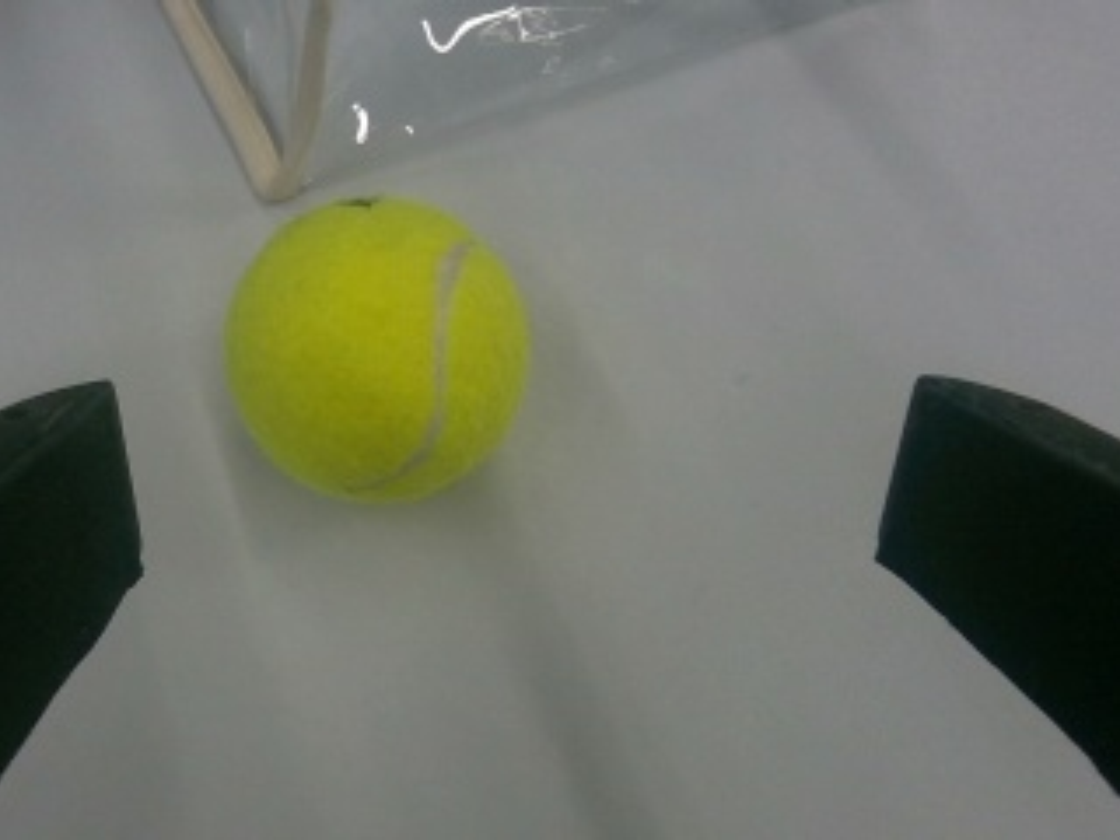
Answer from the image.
Q1. Width of the ball please. Report lengths in cm. Number only.
A1. 6.3

